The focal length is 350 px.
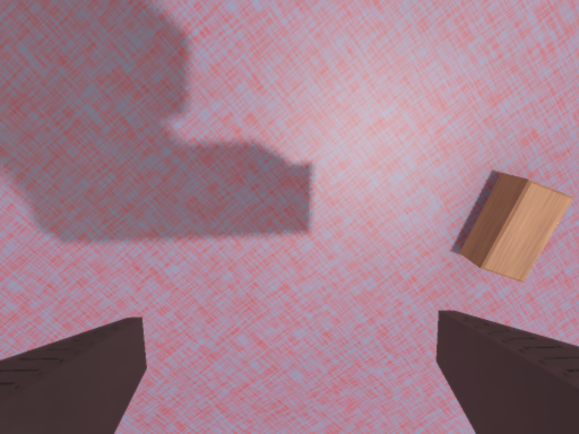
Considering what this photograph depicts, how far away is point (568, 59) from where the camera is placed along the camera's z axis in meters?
0.195

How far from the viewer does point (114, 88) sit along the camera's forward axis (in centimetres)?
18.6

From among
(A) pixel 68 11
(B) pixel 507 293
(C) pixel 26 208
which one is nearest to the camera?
(A) pixel 68 11

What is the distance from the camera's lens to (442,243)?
0.223m

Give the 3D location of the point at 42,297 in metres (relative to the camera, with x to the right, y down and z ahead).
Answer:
(-0.152, 0.050, 0.217)

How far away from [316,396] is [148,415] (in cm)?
11.8

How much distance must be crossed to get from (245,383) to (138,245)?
0.393ft

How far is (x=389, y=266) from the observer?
0.738 ft

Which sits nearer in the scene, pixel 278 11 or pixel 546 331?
pixel 278 11

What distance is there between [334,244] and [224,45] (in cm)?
12.8

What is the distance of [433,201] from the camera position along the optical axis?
0.214m

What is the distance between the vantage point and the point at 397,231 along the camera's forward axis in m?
0.218

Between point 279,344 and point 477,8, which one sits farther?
point 279,344

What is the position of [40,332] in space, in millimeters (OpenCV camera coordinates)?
(-158, 74, 224)

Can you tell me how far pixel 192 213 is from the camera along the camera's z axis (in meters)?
0.207

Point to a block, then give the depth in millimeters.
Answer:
[515,226], 194 millimeters

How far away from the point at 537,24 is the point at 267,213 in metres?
0.179

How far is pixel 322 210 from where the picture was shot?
0.212 meters
